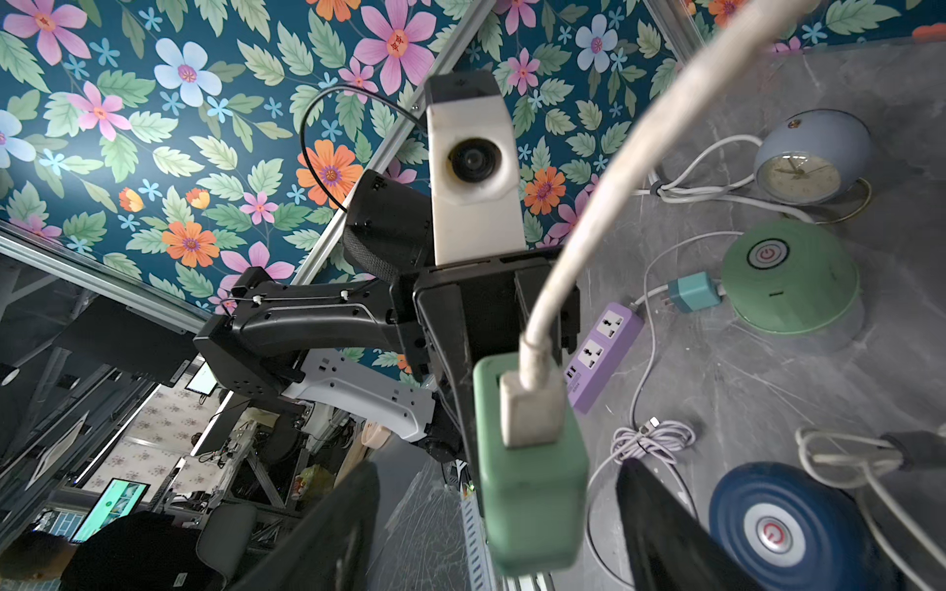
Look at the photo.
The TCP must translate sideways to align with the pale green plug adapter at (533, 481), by 1.1 cm right.
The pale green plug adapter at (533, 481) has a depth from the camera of 8.5 cm.
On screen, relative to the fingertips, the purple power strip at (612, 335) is higher.
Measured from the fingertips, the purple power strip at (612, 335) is 41.5 cm away.
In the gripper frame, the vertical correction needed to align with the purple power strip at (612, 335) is 17.9 cm down.
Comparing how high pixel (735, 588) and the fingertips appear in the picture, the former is lower.
